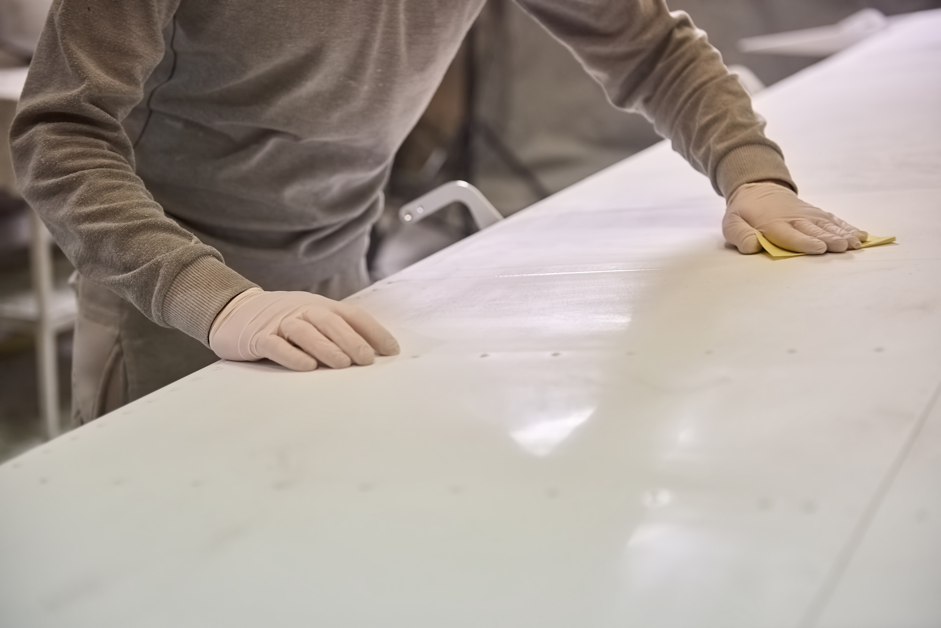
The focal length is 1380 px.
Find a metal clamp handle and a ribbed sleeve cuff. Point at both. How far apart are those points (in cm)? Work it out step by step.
Metal clamp handle: pixel (449, 197), depth ≈ 209.5 cm
Ribbed sleeve cuff: pixel (201, 295), depth ≈ 134.5 cm
Difference in the image plane ≈ 28.0 cm
Depth difference = 209.5 - 134.5 = 75.0 cm
Distance = √(difference in the image plane² + depth difference²) = √(28.0² + 75.0²) = 80.1 cm
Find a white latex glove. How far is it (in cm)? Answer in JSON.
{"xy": [297, 331], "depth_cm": 131.2}
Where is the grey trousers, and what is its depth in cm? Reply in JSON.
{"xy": [145, 346], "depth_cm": 174.8}
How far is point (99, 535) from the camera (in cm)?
108.1
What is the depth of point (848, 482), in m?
1.061
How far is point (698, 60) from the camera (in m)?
1.749
